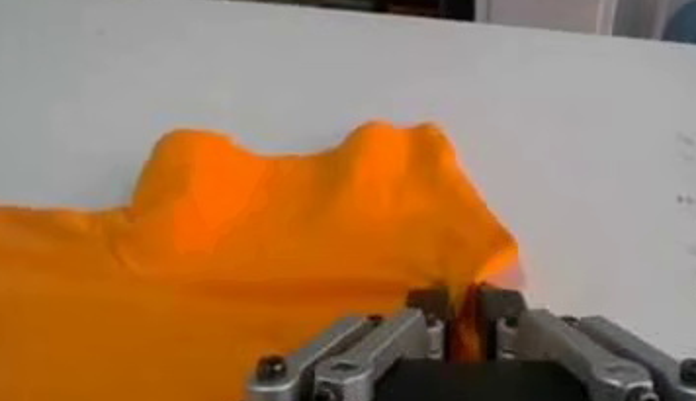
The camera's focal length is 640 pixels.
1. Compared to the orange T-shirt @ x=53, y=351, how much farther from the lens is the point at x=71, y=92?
10.8 centimetres
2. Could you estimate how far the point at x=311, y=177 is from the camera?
28.8 centimetres
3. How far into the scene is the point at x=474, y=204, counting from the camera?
25.7 centimetres
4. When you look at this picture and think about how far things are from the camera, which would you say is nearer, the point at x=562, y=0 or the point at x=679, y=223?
the point at x=679, y=223
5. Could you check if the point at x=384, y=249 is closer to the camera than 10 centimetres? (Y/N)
N
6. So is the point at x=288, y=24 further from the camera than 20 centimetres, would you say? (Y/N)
Y
